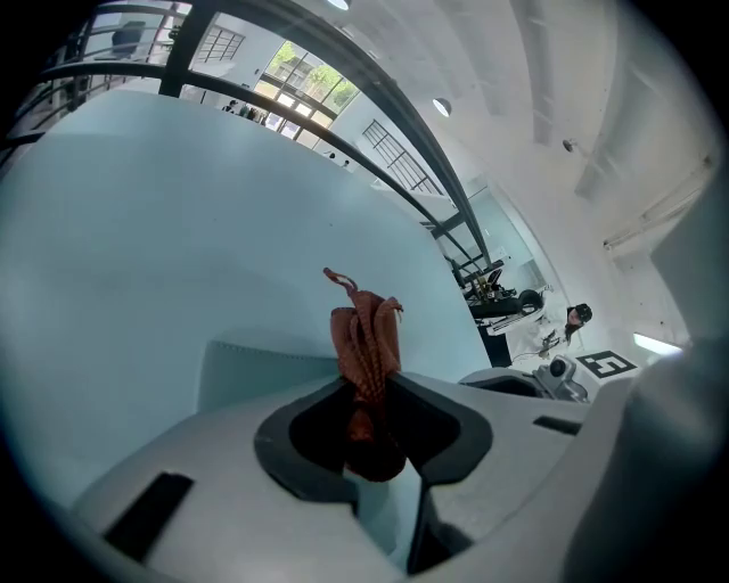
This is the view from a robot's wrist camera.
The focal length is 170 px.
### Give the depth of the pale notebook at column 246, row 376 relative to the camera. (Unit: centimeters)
Approximately 9.2 centimeters.

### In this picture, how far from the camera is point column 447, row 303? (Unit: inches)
It's about 18.6 inches away.

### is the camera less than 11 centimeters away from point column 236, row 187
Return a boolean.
False

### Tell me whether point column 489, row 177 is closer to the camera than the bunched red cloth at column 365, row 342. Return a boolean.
False

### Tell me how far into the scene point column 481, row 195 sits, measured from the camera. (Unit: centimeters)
That's 448.8 centimeters.

